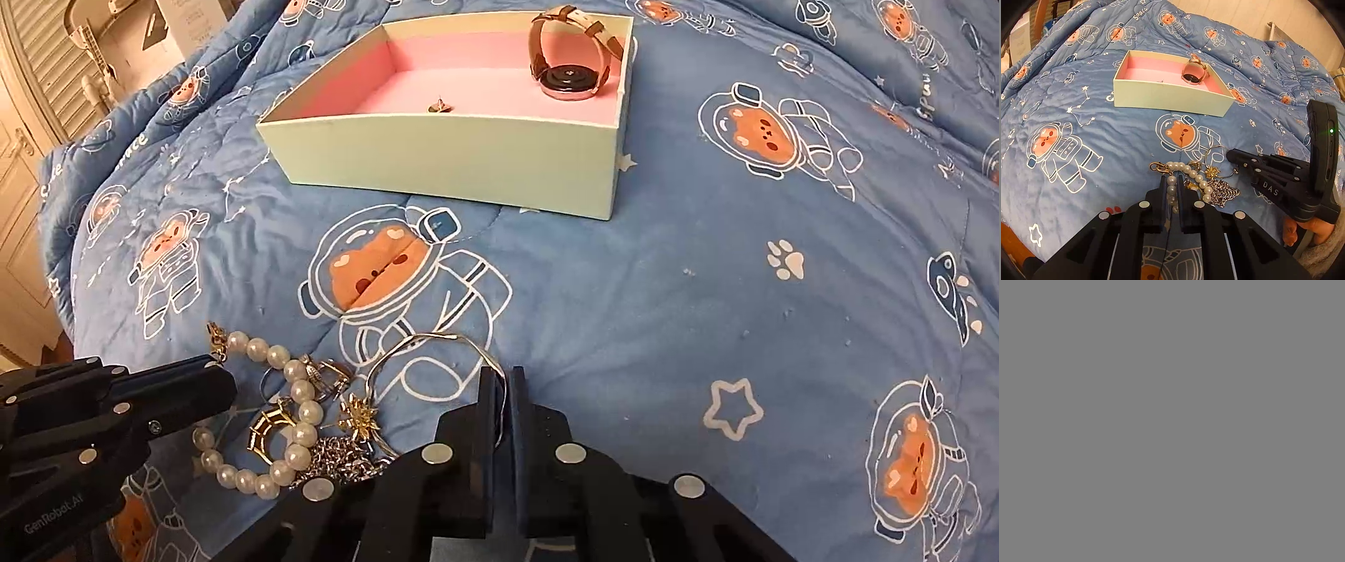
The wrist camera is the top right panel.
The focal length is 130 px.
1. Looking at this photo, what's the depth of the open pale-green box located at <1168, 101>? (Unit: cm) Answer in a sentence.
It's about 19.4 cm away.
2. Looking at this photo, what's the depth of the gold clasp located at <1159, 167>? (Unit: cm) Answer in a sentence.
It's about 14.1 cm away.
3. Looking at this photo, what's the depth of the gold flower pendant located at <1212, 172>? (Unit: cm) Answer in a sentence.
It's about 16.1 cm away.
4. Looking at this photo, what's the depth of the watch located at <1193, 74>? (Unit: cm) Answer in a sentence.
It's about 29.8 cm away.
